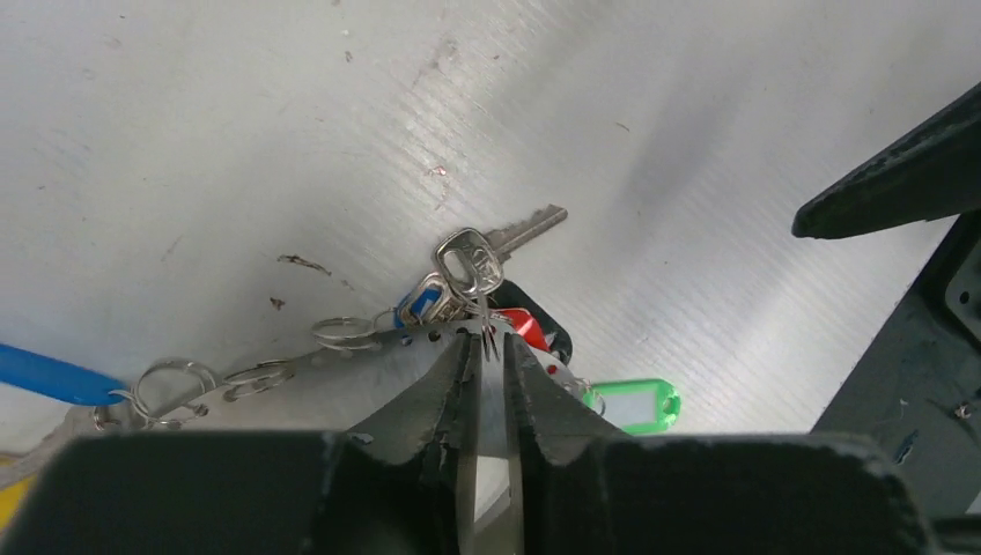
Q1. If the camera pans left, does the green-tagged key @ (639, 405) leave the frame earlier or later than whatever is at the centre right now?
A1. earlier

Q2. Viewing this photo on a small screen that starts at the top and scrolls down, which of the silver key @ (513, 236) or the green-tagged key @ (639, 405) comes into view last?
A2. the green-tagged key

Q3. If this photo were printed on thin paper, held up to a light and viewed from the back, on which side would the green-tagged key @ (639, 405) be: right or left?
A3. left

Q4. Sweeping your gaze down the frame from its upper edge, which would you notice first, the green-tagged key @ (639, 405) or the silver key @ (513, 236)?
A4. the silver key

